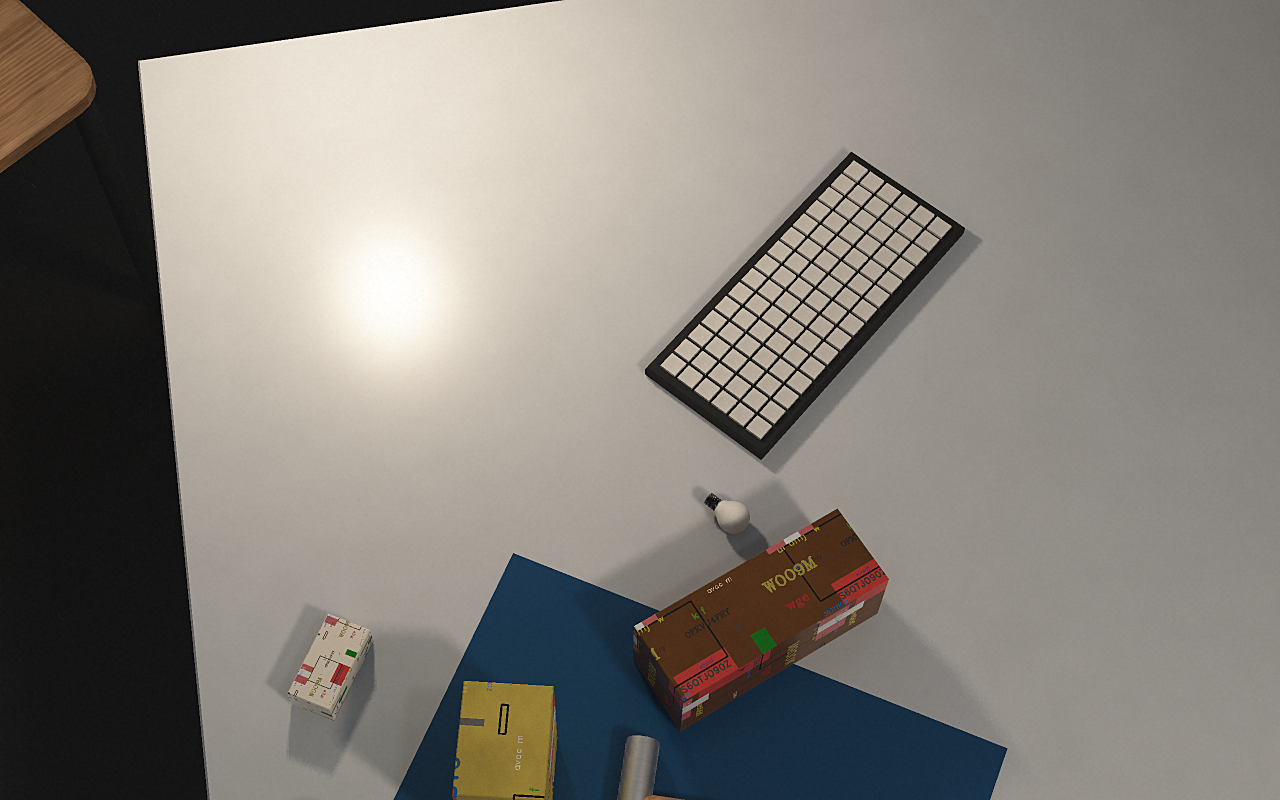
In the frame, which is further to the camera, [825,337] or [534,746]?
[825,337]

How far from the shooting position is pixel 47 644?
2.32 m

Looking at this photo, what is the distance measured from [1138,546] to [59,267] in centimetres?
149.6

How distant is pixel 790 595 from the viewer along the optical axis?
5.128ft

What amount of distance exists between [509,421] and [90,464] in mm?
906

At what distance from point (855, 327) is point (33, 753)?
1.12 meters

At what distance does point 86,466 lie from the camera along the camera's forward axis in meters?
2.42

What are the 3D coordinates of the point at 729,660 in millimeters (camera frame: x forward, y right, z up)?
(1537, 70, -203)

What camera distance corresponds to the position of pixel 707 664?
5.038ft

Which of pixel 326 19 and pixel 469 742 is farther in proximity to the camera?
pixel 326 19

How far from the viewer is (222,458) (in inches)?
66.76

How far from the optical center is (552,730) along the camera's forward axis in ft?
4.91

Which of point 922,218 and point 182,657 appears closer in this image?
point 922,218

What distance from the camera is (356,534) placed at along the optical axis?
166.5 centimetres

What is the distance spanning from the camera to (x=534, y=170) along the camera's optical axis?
1.84 meters

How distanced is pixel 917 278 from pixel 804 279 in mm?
102

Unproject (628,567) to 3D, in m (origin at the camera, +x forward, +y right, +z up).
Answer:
(1.655, -0.010, -0.140)
